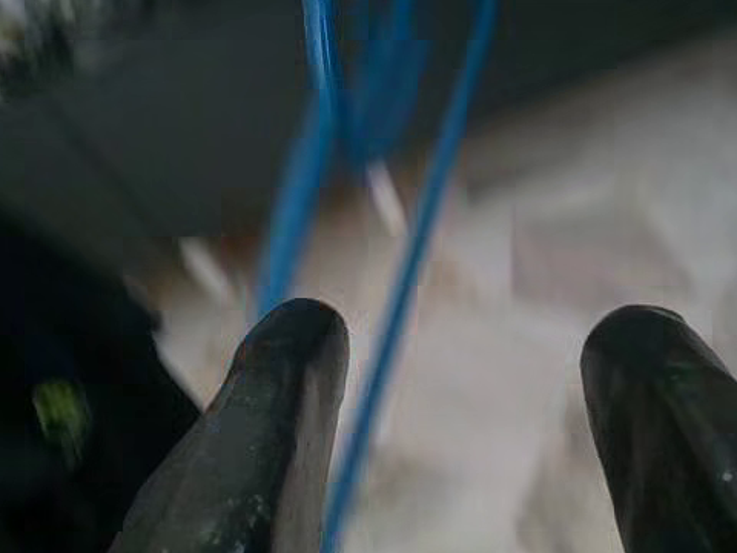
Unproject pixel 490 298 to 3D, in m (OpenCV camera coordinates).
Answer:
(0.198, 0.037, 0.988)

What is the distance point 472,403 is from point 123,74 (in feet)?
2.18

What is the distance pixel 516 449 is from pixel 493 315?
23.2 cm

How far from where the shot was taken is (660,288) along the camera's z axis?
88.1 cm

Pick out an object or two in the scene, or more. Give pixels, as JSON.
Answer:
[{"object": "blue hanger", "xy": [406, 275]}]

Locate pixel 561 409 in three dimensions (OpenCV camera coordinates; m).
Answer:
(0.265, 0.183, 0.820)

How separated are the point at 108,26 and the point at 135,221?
0.31 m

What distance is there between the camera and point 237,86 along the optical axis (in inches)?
35.59

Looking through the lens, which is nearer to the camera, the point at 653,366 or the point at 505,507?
the point at 653,366

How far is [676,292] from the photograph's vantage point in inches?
34.15

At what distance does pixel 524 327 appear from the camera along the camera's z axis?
92.6cm

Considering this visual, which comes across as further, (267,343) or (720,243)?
(720,243)

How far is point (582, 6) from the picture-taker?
872mm

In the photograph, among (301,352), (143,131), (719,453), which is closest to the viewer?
(719,453)

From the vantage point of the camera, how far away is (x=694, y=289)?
2.819 ft

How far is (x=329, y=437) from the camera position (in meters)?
0.09

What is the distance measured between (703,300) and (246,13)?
745 mm

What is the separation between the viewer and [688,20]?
2.995 feet
